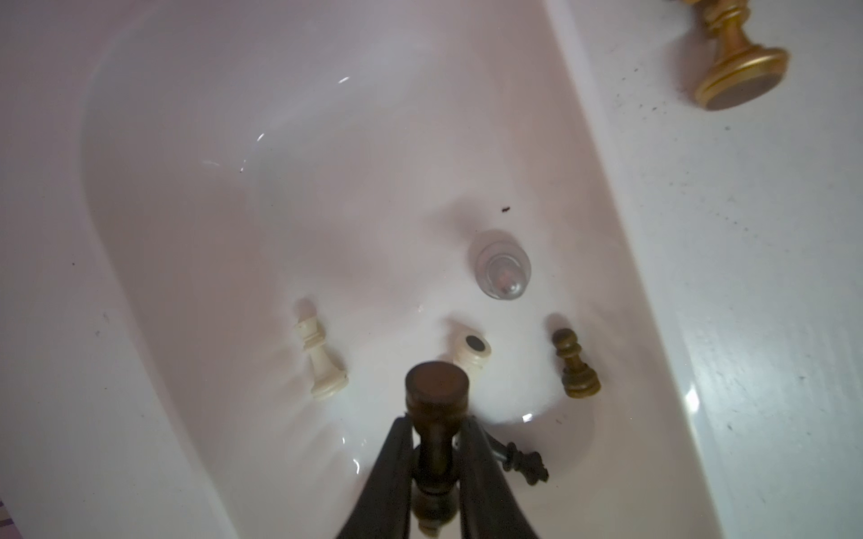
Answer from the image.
> Is it a move to the right to line the TCP up with the olive pawn?
yes
> What is the depth gap between the gripper fingertips and the olive pawn, along the approach direction only? A rough figure will do.
4 centimeters
